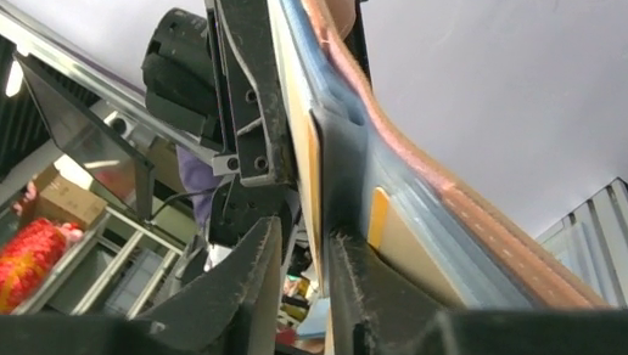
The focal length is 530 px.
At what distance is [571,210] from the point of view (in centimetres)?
69.0

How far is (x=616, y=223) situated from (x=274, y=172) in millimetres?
558

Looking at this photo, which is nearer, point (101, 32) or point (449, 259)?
point (449, 259)

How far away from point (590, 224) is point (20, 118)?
4.384m

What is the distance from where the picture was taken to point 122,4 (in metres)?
0.658

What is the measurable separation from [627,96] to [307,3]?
1.926ft

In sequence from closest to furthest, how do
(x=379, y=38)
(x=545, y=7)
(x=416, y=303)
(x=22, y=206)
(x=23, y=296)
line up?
(x=416, y=303) → (x=545, y=7) → (x=379, y=38) → (x=23, y=296) → (x=22, y=206)

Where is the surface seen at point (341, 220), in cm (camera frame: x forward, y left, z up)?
(13.1, -0.7, -1.1)

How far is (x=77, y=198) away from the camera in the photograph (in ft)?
13.484

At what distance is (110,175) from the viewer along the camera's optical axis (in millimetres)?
755

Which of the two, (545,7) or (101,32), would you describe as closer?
(545,7)

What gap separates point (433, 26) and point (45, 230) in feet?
12.703

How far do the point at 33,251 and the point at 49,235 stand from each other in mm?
169

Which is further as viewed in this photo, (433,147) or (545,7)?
(433,147)

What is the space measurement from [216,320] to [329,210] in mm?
58

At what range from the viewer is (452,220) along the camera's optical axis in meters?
0.087

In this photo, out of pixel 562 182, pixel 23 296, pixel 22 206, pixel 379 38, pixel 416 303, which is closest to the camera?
pixel 416 303

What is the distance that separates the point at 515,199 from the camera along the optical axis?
702 millimetres

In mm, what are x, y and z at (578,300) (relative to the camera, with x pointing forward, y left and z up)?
(76, -38, -18)

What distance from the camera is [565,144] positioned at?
64.0cm

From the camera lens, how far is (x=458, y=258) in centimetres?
8.5

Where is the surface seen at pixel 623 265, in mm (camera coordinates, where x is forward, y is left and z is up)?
(561, -331, -94)

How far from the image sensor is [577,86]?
0.596m
